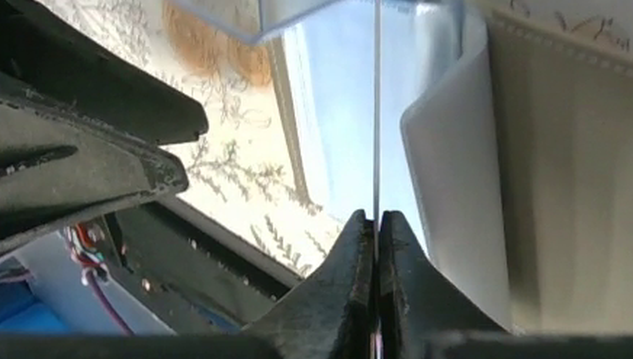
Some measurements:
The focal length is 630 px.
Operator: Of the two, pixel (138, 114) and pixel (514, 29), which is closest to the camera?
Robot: pixel (514, 29)
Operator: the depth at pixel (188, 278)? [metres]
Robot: 0.430
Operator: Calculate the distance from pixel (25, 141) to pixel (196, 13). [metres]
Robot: 0.085
